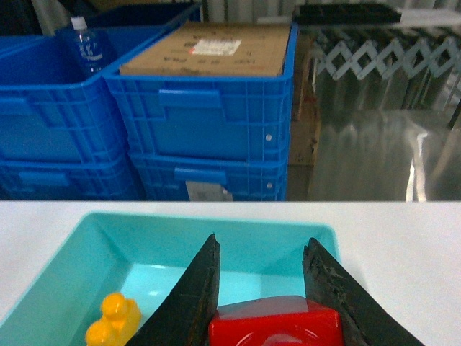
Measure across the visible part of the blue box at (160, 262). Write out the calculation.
True size ≈ 32.7 cm
Edge pixels: (25, 293), (326, 225)
Apparent size = √((326 - 25)² + (293 - 225)²) = 309 px
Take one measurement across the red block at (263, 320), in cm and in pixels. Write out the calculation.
True size ≈ 3.2 cm
Edge pixels: (212, 320), (340, 320)
Apparent size = 340 - 212 = 128 px
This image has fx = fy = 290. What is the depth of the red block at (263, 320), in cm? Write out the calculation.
Depth = focal length × true size / apparent size = 290 × 3.2 / 128 = 7.2 cm
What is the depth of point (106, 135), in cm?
53.5
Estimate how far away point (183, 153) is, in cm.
56.2
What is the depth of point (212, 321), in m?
0.076
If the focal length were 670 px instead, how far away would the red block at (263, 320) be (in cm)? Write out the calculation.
Depth = focal length × true size / apparent size = 670 × 3.2 / 128 = 16.8 cm
